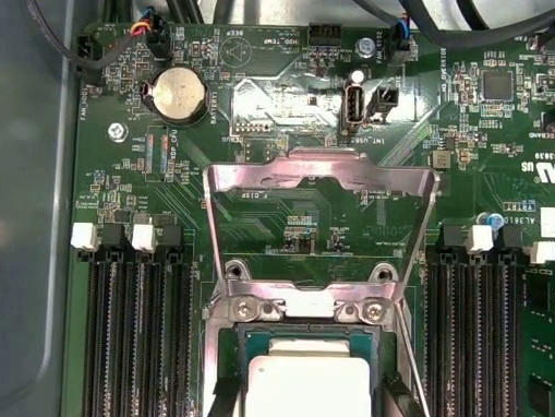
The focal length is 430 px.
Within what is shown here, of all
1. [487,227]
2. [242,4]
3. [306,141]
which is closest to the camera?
[487,227]

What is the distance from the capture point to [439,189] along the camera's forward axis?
0.16 metres

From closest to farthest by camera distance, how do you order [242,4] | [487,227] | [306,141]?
[487,227]
[306,141]
[242,4]

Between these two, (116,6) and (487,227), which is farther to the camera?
(116,6)

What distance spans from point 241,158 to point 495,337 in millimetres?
114

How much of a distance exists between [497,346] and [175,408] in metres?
0.12

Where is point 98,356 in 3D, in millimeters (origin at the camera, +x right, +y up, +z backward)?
(-65, -54, -157)

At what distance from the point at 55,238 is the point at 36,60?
0.06 m

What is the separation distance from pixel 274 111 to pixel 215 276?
0.07m

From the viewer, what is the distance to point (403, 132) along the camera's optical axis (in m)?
0.17

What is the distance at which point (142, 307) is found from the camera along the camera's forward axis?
0.521 feet

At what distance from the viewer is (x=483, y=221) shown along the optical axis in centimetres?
16.1

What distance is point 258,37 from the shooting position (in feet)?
0.56

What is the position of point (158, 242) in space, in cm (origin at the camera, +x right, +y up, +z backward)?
(-4.2, -1.2, -15.5)

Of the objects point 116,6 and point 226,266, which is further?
point 116,6

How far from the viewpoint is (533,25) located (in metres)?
0.16

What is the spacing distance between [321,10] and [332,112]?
51 mm

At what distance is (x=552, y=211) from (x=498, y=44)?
0.224 feet

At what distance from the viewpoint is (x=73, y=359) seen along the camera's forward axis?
158mm

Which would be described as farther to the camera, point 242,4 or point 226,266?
point 242,4

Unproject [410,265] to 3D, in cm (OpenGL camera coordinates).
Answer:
(4.9, -2.1, -15.8)

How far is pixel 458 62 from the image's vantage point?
0.17 metres

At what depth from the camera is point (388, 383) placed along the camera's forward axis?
14.4 cm
